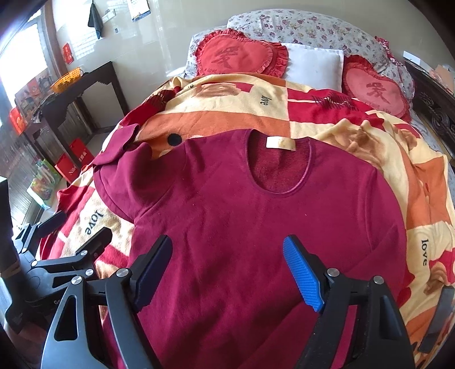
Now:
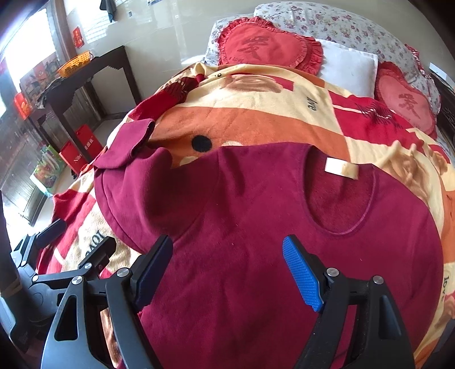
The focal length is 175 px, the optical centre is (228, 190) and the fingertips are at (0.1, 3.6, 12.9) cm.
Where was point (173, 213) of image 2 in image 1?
[152, 187]
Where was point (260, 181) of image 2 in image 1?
[215, 161]
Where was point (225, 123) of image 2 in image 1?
[192, 122]
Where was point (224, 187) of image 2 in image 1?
[189, 168]
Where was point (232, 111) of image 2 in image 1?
[197, 113]
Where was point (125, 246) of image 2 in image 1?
[117, 218]
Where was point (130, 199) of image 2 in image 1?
[121, 179]
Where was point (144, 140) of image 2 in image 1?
[131, 139]
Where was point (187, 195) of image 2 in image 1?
[162, 175]
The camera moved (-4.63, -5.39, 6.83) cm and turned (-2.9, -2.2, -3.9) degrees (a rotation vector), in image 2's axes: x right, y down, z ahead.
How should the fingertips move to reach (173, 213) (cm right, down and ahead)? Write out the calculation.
Same point in image 1: (152, 187)
Lens distortion: small
With the camera's turn undone = (152, 187) rotated by (2.9, 2.2, 3.9) degrees = (160, 173)
Parallax in y = 173 - 213 = -40 px
Pixels from centre = 173 - 190 = -17 px
Depth = (focal length * move down - pixels from centre * move ahead) / parallax = (175 * (-5.39) - (-17) * 6.83) / (-40) = (-943.25 - (-116.11)) / (-40) = -827.14 / (-40) = 20.7 cm
Right of the camera ~ -6.7 cm
Down from the camera ~ 2.8 cm
From the fingertips = (right, down, depth) - fingertips = (-6.7, 2.8, 20.7) - (0.1, 3.6, 12.9) = (-6.8, -0.8, 7.8) cm
Between the fingers? no
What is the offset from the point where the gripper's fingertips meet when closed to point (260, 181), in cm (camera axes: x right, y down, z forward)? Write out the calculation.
Same point in image 1: (215, 161)
Lens distortion: small
With the camera's turn undone = (215, 161) rotated by (2.9, 2.2, 3.9) degrees = (224, 151)
Parallax in x = 224 - 260 = -36 px
Pixels from centre = 224 - 228 = -4 px
Depth = (focal length * move right - pixels from centre * move ahead) / parallax = (175 * (-4.63) - (-4) * 6.83) / (-36) = (-810.25 - (-27.32)) / (-36) = -782.93 / (-36) = 21.7 cm
Right of the camera = (x - centre x) * depth / focal length = (260 - 228) * 21.7 / 175 = 4.0 cm
Down from the camera = (y - centre y) * depth / focal length = (181 - 190) * 21.7 / 175 = -1.1 cm
From the fingertips = (right, down, depth) - fingertips = (4.0, -1.1, 21.7) - (0.1, 3.6, 12.9) = (3.9, -4.7, 8.8) cm
Between the fingers? no
